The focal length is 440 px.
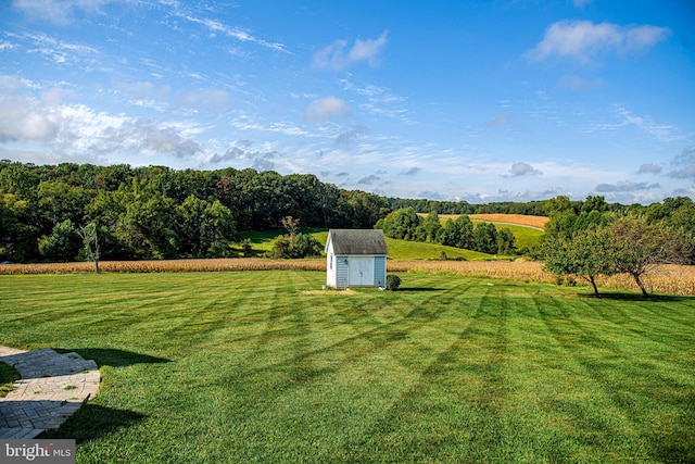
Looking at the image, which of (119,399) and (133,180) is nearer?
(119,399)

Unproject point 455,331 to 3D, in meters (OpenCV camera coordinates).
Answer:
(4.15, 3.83, 16.95)

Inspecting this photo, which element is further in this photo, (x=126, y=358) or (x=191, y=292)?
(x=191, y=292)

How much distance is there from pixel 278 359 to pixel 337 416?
421cm

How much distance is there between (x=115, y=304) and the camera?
21000 millimetres

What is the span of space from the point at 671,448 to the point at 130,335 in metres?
14.6

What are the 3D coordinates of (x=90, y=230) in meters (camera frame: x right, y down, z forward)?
(-29.88, -0.13, 51.41)

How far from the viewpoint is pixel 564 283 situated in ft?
126

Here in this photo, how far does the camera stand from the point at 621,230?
30766 mm

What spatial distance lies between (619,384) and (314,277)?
33.4 metres

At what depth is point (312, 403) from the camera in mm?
8961

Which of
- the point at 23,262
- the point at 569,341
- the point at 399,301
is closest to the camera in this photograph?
the point at 569,341

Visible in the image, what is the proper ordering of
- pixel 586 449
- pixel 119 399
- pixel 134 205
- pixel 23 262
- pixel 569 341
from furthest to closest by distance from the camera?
pixel 134 205, pixel 23 262, pixel 569 341, pixel 119 399, pixel 586 449

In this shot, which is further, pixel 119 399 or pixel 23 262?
pixel 23 262

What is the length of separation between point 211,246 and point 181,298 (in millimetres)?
46941

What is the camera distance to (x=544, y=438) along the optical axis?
7.68 metres

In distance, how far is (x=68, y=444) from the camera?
6.84 m

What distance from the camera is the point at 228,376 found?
10.5 m

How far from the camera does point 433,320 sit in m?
19.7

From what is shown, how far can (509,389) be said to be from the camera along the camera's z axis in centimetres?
1011

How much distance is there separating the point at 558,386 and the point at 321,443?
20.4 ft

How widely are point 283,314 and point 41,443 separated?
518 inches

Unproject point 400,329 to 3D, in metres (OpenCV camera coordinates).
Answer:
(2.05, 3.81, 17.23)
